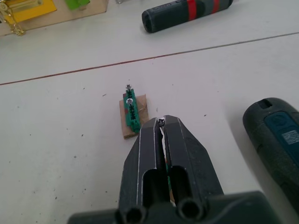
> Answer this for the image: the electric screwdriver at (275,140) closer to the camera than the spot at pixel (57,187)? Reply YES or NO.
YES
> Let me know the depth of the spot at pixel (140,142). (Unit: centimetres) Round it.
8 centimetres
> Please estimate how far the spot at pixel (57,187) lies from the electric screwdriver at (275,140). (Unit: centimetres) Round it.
16 centimetres
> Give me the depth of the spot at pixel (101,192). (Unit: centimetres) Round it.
14 centimetres
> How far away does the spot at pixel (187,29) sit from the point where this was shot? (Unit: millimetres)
264 millimetres
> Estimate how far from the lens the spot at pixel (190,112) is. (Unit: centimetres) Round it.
16 centimetres
